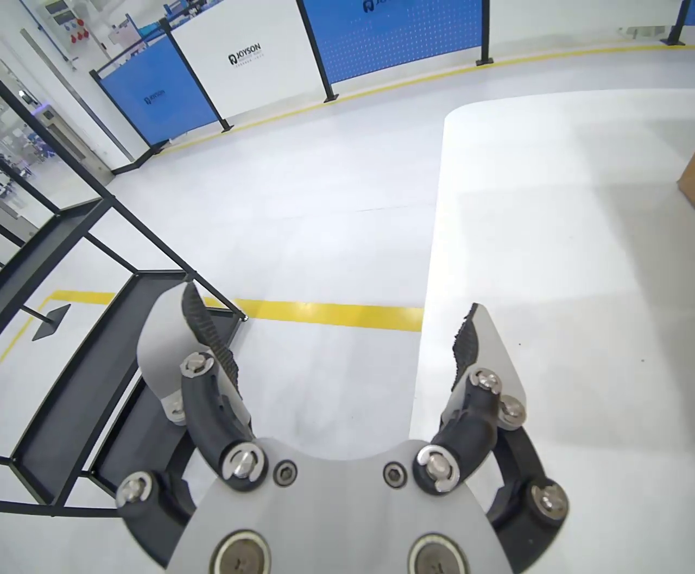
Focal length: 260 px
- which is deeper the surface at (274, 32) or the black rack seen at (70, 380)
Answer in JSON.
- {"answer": "surface at (274, 32)"}
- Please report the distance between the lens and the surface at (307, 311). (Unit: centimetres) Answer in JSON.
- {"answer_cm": 111.0}
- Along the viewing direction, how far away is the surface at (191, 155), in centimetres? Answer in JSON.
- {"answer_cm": 276.6}
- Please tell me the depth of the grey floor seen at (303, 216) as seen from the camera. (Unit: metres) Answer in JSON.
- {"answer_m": 1.485}
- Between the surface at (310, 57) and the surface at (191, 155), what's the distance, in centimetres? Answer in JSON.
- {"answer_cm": 157.9}
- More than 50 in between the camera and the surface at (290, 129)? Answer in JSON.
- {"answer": true}
